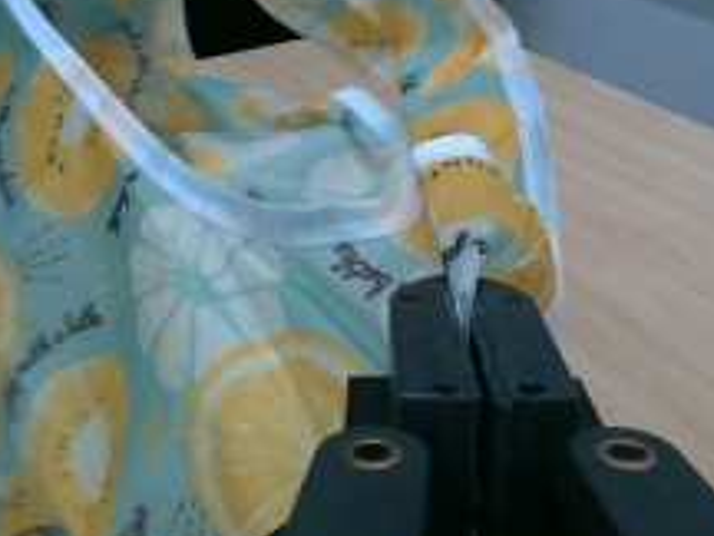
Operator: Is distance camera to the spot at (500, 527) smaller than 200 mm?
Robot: yes
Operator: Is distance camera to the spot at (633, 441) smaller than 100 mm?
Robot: yes
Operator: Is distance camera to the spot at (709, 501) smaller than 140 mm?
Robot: yes
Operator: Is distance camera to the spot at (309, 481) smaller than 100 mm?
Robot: yes
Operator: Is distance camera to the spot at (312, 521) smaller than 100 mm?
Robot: yes
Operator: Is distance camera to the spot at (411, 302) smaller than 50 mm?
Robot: no
